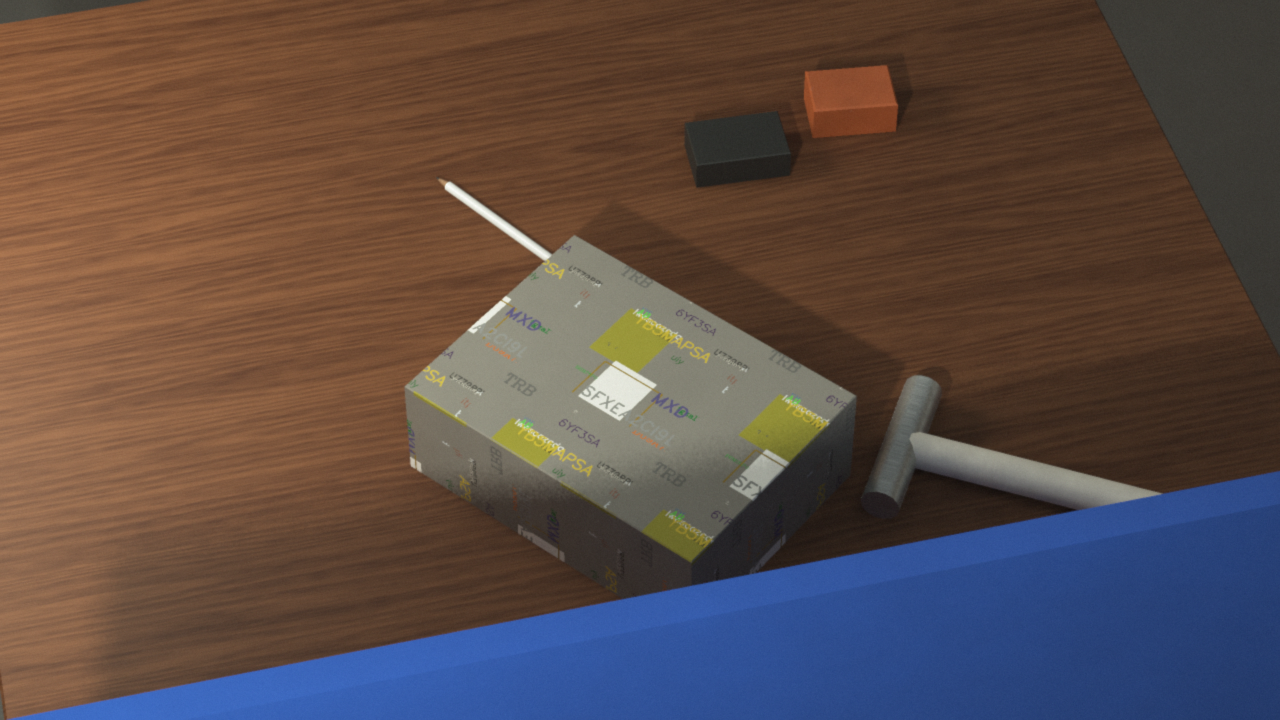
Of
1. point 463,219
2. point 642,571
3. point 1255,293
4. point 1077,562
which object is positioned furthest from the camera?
point 1255,293

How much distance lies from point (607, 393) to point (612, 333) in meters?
0.054

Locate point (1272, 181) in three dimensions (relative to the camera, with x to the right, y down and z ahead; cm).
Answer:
(72.5, -20.5, 360.0)

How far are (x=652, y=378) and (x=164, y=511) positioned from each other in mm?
342

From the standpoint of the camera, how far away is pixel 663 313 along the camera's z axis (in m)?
2.126

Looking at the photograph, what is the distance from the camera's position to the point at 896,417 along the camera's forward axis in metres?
2.144

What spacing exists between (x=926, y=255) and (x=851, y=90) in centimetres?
15.4

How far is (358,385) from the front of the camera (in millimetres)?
2193

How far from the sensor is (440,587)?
207.4 cm

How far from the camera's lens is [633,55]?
242.2 cm

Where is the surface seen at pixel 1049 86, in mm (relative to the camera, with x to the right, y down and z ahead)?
(313, -209, 2399)

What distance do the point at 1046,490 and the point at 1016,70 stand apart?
0.435 metres

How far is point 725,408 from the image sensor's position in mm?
2069

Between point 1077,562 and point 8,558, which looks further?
point 8,558

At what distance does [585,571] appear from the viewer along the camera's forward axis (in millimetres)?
2077

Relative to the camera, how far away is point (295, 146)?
2354mm

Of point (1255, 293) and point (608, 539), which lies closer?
point (608, 539)
